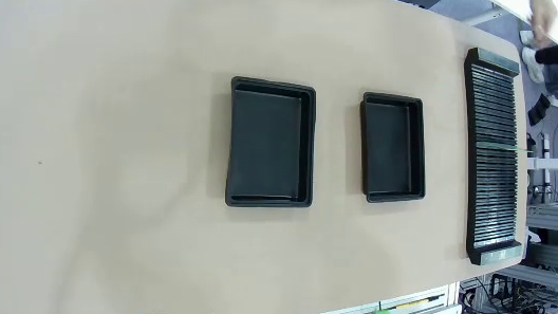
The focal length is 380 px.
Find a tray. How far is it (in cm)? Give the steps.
Pixel: (273, 112)
Opposite edges: (268, 206), (273, 82)
Size in the image = √((273 − 268)² + (206 − 82)²) = 124 px
Physical size ≈ 18.8 cm
Depth = focal length × physical size / size in the image = 380 × 18.8 / 124 = 57.6 cm
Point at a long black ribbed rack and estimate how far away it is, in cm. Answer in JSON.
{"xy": [489, 72], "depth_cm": 74.2}
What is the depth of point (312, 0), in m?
0.60
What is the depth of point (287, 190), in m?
0.61
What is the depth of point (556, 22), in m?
0.94
